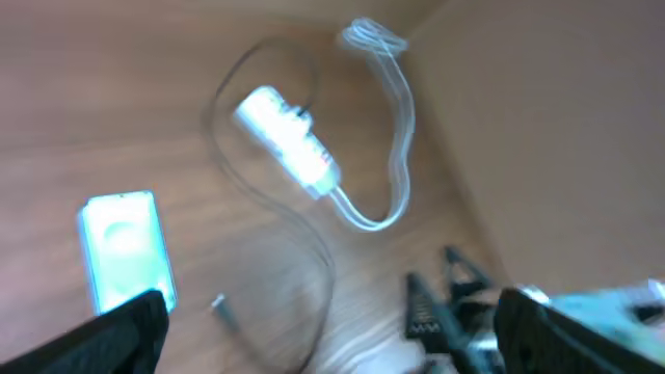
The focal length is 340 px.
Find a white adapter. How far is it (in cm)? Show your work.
Position in the image: (273, 121)
Edge pixels: (250, 94), (338, 183)
Size in pixels = √((338 - 250)² + (183 - 94)²) = 125 px
True size ≈ 21.2 cm
Distance = focal length × true size / size in pixels = 340 × 21.2 / 125 = 57.7 cm
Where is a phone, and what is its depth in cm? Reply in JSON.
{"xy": [123, 245], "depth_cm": 38.3}
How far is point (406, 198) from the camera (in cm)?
76.0
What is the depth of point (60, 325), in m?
0.33
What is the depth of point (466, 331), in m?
0.39
